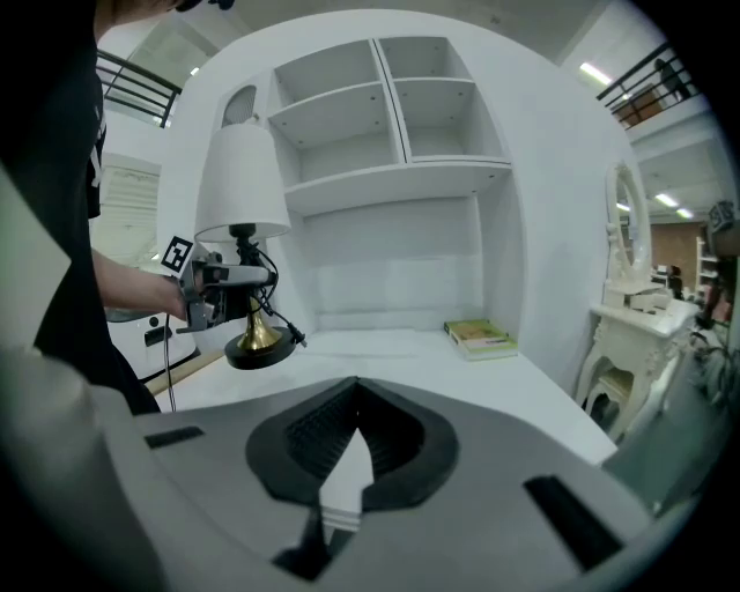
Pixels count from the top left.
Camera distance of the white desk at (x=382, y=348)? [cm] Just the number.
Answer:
54.2
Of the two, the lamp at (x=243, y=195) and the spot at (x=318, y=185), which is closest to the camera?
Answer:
lamp at (x=243, y=195)
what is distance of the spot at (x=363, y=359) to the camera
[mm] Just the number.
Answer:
492
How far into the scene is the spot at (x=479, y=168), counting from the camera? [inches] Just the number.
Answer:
13.8
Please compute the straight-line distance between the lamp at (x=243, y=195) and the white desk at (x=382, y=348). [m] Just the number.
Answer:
0.514
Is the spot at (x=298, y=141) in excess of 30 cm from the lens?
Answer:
Yes.
